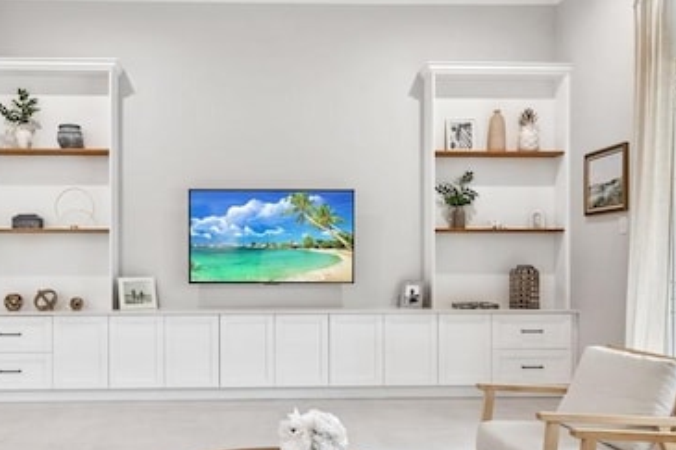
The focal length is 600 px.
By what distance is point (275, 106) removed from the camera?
5.17m

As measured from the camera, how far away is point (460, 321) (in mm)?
4862

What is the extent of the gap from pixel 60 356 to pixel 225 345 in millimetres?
1264

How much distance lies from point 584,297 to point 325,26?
9.96 feet

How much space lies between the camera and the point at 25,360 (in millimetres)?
4315

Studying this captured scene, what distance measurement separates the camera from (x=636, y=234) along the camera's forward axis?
390 cm

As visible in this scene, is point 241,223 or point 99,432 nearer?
point 99,432

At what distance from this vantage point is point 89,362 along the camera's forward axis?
440cm

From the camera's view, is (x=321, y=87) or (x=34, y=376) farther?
(x=321, y=87)

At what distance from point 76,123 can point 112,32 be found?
0.81m

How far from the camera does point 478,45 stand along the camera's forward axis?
5.47 meters

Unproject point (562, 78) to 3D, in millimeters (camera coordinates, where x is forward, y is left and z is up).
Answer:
(5328, -1810, 1181)

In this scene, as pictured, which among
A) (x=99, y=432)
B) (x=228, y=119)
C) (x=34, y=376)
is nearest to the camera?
(x=99, y=432)

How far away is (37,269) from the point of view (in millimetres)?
4739

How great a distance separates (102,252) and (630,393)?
3.91m

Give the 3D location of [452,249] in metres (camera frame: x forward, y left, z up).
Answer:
(5.30, -0.96, -0.22)

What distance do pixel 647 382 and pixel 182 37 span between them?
167 inches

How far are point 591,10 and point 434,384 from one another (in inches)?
122

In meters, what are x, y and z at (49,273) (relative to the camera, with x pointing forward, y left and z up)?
(4.75, 2.39, -0.40)

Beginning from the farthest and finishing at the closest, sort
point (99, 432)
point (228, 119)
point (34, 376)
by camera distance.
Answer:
point (228, 119), point (34, 376), point (99, 432)

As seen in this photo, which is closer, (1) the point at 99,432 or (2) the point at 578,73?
(1) the point at 99,432

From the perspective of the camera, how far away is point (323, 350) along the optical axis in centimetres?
470

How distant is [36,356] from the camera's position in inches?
171
